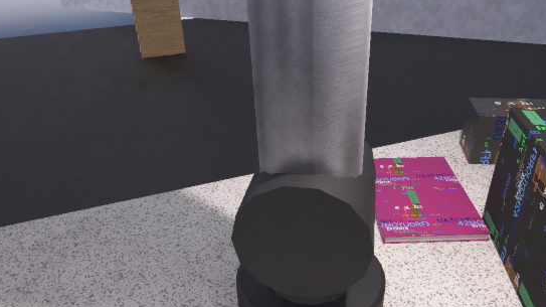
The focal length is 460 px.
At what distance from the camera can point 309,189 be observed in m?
0.322

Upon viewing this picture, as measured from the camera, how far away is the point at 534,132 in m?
0.432

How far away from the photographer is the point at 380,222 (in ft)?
1.769

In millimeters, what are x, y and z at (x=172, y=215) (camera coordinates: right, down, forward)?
(-127, 79, 587)

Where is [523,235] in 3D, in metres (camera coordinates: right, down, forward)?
(0.245, 0.079, 0.437)

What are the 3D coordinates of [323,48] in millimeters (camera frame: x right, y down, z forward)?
(32, -65, 293)

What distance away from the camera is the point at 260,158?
1.193 feet

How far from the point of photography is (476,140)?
65.0 centimetres

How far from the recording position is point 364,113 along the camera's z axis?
34.4cm

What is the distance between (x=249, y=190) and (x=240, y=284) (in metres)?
0.116

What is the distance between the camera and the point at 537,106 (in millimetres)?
652

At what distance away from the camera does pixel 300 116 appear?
0.316m

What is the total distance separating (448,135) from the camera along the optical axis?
75.1 cm

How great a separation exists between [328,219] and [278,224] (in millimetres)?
38
